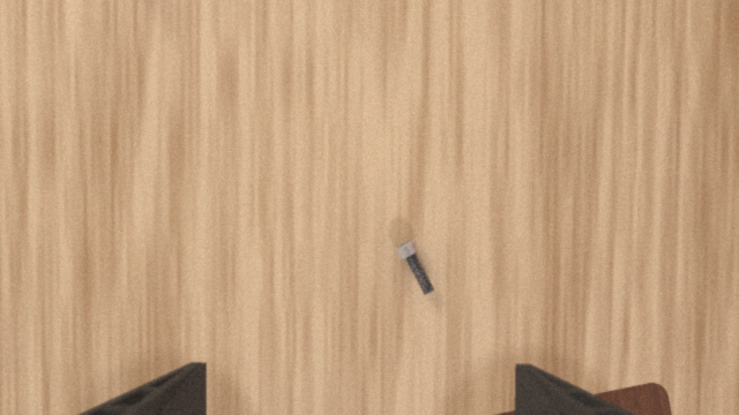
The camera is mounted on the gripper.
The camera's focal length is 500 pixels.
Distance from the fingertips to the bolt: 109 millimeters.
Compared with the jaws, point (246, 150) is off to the left.
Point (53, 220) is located 188 millimeters from the end effector's fingertips.
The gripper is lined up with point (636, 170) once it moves 132 millimeters right and 61 millimeters up.
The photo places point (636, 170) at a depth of 239 millimeters.
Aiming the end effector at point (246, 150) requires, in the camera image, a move up.
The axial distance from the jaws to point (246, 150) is 113 millimeters.
